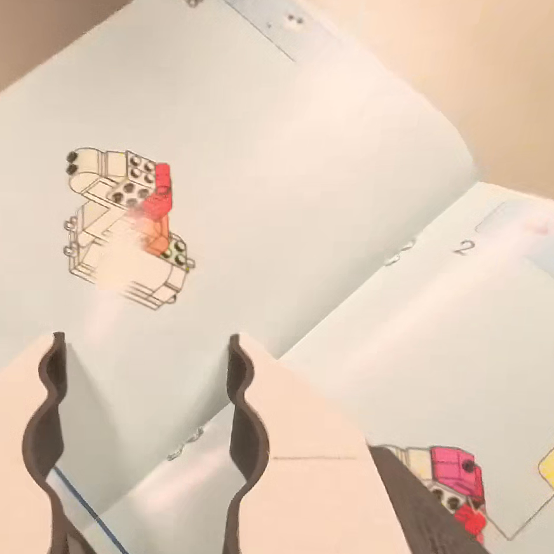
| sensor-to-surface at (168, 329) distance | 150 millimetres |
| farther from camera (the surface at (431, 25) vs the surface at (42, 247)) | The surface at (431, 25) |
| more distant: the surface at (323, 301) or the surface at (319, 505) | The surface at (323, 301) |
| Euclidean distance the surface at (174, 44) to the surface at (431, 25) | 92 millimetres |
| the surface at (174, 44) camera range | 193 millimetres |
